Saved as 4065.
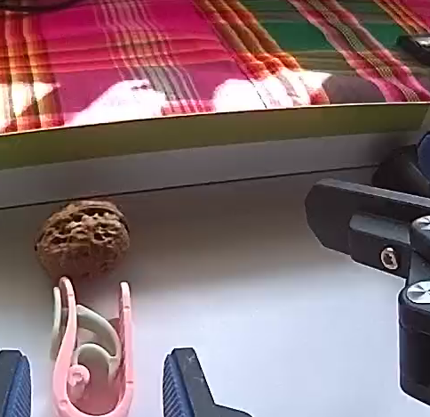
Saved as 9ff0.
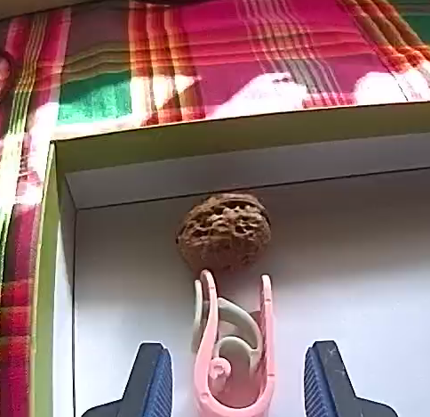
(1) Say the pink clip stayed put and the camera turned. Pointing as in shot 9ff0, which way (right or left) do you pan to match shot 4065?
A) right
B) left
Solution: A)
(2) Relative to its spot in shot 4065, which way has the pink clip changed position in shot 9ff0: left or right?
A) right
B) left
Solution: A)
